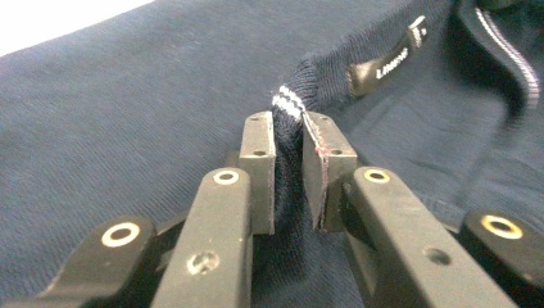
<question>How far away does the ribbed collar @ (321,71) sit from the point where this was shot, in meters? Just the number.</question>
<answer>0.125</answer>
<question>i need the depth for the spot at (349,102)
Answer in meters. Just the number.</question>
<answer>0.150</answer>
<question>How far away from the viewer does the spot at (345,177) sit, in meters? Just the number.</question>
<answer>0.085</answer>
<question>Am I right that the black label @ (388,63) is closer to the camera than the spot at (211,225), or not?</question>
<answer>No</answer>
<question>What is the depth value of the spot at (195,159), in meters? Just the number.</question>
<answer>0.140</answer>
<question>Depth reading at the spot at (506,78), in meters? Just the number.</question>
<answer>0.179</answer>
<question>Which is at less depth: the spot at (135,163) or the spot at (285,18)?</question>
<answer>spot at (135,163)</answer>
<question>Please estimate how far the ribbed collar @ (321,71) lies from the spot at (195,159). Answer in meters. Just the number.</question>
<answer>0.074</answer>
